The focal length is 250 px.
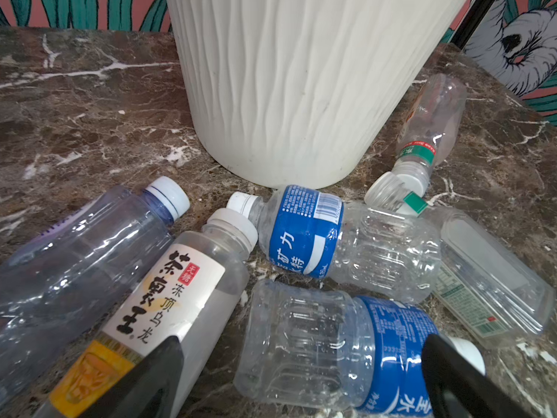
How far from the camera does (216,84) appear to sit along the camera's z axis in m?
0.193

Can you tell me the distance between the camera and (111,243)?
0.167 m

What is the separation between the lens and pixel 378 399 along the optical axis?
139 millimetres

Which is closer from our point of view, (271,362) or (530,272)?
(271,362)

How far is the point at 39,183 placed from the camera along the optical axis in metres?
0.233

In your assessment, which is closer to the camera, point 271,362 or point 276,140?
point 271,362

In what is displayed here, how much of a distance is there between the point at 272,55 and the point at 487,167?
37.6 centimetres

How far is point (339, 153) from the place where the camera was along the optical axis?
23.2 cm

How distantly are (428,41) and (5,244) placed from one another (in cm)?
33.3

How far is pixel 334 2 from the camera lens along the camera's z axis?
0.416ft

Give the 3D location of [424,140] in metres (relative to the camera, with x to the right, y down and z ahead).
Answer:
(0.169, -0.074, 0.277)

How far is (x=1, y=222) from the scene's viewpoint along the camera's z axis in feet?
0.693

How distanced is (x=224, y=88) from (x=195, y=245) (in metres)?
0.109

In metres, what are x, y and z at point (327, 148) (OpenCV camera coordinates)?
(0.044, -0.050, 0.220)

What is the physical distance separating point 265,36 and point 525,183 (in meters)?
0.431

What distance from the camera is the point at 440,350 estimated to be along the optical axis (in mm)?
81

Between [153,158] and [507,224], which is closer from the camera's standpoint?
[153,158]
